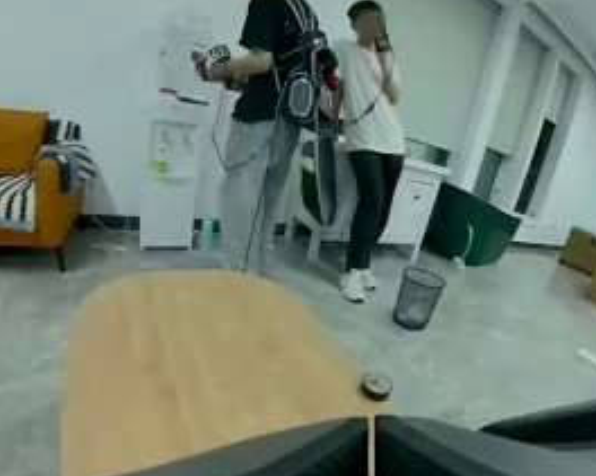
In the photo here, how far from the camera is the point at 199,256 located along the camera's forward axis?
6.602ft

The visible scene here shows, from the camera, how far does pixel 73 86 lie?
1746 mm

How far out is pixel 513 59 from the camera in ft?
9.98

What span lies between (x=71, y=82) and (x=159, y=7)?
63.1 centimetres

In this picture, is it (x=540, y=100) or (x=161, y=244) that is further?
(x=540, y=100)

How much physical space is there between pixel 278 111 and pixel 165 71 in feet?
2.75

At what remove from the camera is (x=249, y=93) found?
4.453 ft

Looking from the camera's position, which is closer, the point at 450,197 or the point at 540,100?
the point at 450,197

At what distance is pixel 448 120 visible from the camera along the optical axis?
303.7cm

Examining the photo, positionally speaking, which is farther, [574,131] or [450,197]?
[574,131]

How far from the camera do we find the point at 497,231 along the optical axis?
2.61 metres

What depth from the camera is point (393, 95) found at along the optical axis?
190.4 centimetres

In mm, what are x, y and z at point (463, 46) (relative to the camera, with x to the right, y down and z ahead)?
(1485, -1858, 2767)

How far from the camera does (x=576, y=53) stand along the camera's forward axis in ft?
10.28

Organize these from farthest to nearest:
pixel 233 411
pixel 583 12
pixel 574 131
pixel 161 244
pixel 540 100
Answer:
1. pixel 574 131
2. pixel 540 100
3. pixel 583 12
4. pixel 161 244
5. pixel 233 411

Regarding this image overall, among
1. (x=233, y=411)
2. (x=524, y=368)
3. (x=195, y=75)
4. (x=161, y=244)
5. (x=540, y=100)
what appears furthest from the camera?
(x=540, y=100)

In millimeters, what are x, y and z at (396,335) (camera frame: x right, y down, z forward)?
(461, 468, 1547)

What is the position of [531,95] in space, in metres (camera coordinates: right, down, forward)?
(2.700, -1.777, 3.339)

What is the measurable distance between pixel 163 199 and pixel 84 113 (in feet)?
2.28

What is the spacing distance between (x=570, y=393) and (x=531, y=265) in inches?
93.52

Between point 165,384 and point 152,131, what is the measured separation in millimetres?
1567

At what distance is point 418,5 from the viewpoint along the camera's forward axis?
2.45 m

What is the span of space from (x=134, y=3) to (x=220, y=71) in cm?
90.9
